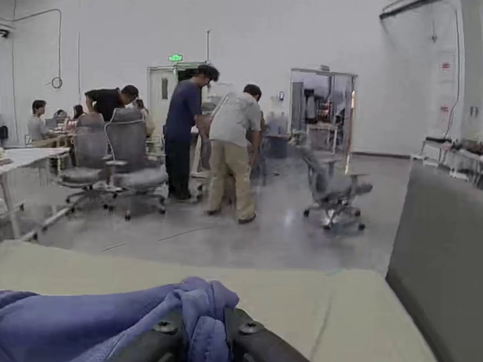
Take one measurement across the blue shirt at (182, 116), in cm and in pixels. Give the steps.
Actual span ≈ 64.8 cm
Edges: (177, 140), (191, 82)
Span in the image = √((191 − 177)² + (140 − 82)²) = 60 px
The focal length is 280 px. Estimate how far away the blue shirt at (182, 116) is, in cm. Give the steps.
Depth = focal length × actual span / span in the image = 280 × 64.8 / 60 = 302.4 cm
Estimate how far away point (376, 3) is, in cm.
518.9
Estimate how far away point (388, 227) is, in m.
2.649
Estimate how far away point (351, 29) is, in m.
5.554
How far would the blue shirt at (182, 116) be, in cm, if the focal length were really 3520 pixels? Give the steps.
Depth = focal length × actual span / span in the image = 3520 × 64.8 / 60 = 3801.6 cm
